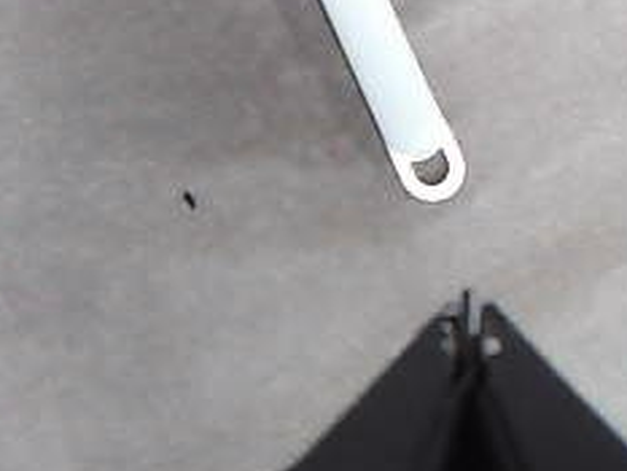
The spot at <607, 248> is 0.0 cm above the table.
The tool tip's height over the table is 21.2 cm.
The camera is 34.5 cm above the table.
